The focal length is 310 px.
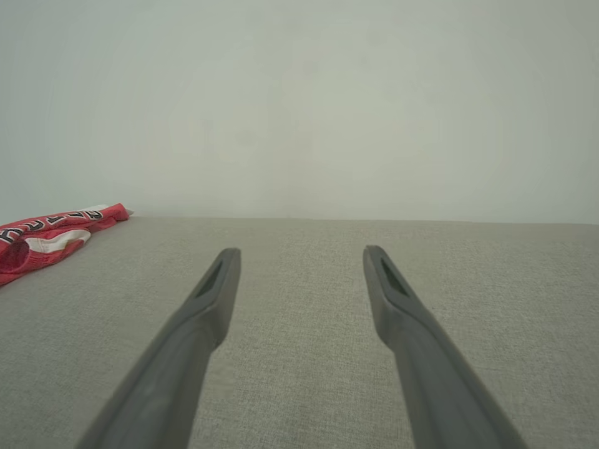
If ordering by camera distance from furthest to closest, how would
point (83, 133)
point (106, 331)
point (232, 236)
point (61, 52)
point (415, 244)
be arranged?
1. point (83, 133)
2. point (61, 52)
3. point (232, 236)
4. point (415, 244)
5. point (106, 331)

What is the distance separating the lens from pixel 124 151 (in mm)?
724

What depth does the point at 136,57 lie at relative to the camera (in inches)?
24.67

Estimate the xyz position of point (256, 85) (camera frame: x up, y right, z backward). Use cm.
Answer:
(25.6, -7.7, -58.0)

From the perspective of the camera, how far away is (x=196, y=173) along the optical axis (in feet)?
2.278

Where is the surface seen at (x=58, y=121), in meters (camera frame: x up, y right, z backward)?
(0.245, -0.570, -0.744)

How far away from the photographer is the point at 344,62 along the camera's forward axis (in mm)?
523

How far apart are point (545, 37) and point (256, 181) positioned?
537 mm

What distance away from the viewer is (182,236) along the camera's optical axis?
0.462 meters

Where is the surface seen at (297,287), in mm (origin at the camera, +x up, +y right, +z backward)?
(-66, -1, -310)

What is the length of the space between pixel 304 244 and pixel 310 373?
0.644 feet

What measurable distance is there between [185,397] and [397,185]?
0.567 meters

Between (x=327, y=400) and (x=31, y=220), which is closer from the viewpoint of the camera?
(x=327, y=400)

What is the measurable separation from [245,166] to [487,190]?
47.2 cm

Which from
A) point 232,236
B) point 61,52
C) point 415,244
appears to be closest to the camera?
point 415,244

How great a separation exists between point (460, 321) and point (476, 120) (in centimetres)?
39.3

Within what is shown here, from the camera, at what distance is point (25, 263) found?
41.0 centimetres

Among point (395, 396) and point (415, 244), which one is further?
point (415, 244)

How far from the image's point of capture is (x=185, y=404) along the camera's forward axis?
0.064 meters

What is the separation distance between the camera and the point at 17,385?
9.82 inches

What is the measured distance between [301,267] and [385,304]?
10.38 inches

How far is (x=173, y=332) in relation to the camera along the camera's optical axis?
2.92 inches
